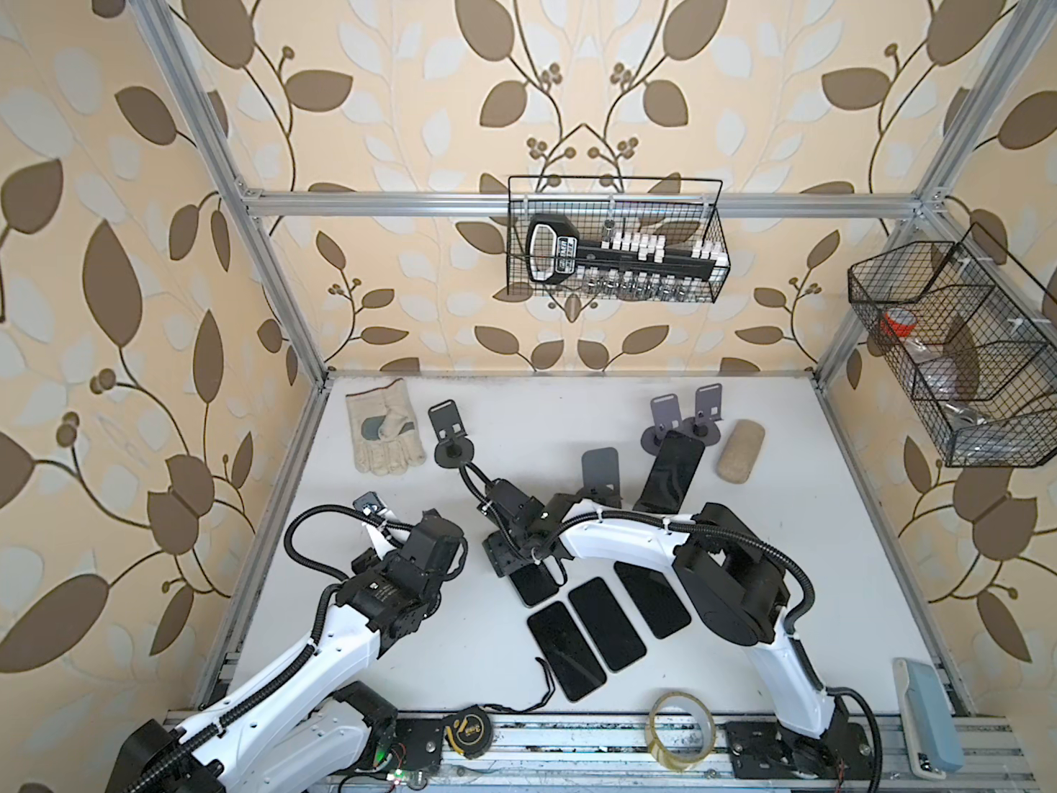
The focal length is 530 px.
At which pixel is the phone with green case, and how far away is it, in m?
(594, 602), 0.889 m
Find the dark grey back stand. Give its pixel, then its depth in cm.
(454, 449), 109.7 cm
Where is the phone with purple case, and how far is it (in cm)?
(555, 632), 86.6 cm
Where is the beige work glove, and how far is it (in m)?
(382, 421), 1.124 m
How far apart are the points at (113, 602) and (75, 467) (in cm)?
18.1
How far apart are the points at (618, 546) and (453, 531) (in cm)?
20.2
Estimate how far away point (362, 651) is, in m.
0.54
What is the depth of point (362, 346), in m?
1.21
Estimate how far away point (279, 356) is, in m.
1.12
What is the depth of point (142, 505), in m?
0.74
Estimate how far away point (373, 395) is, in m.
1.19
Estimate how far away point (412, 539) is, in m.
0.63
